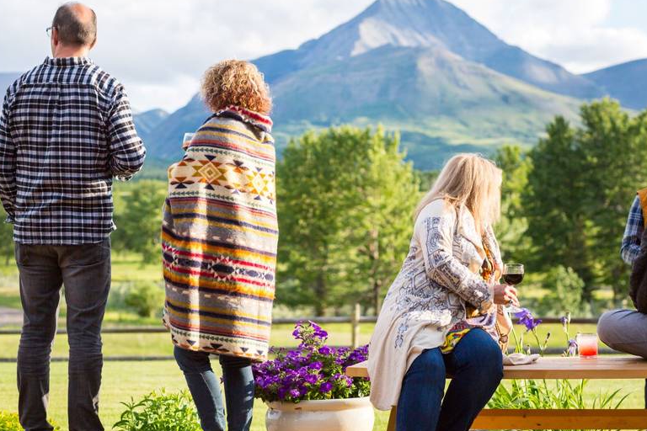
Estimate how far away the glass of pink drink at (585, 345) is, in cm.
429.3
